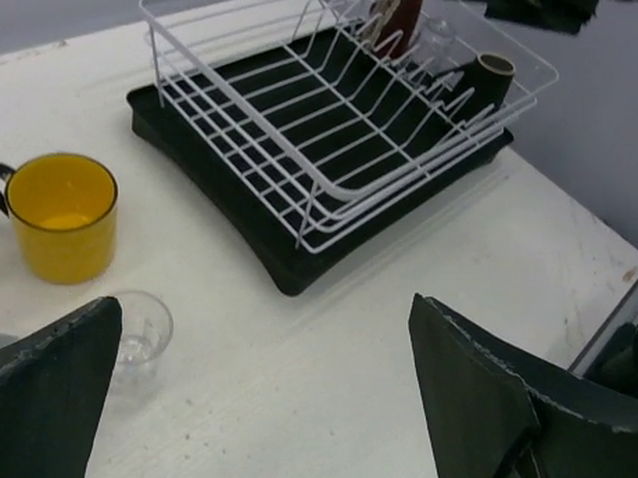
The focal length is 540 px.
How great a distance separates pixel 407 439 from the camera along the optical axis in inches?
18.99

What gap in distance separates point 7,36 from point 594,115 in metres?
0.78

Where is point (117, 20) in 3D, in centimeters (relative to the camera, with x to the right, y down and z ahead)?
(-28.5, -31.0, 74.9)

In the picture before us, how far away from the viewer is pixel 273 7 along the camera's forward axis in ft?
2.85

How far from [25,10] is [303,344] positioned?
0.53 m

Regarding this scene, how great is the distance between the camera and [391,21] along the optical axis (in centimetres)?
71.5

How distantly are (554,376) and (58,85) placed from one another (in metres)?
0.67

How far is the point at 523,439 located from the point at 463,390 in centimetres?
2.4

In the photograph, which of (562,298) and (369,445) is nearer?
(369,445)

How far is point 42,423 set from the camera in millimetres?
102

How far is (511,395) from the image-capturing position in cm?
8.8

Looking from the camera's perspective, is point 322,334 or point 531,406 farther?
point 322,334

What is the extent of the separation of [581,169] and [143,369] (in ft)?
2.20

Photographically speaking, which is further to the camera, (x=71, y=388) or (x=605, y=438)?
(x=71, y=388)

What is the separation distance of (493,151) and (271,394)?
1.444 feet

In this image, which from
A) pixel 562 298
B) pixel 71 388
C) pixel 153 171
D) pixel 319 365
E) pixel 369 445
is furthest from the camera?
pixel 562 298

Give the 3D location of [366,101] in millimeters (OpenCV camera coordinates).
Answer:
(60, -174, 692)

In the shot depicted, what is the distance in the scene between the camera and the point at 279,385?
18.86 inches

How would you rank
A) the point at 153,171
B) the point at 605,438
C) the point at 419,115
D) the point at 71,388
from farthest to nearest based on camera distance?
the point at 419,115
the point at 153,171
the point at 71,388
the point at 605,438

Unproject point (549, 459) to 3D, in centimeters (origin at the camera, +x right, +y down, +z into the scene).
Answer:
(3.3, 3.2, 7.9)

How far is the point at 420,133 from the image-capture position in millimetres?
684

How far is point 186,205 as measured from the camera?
572 millimetres

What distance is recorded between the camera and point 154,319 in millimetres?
471
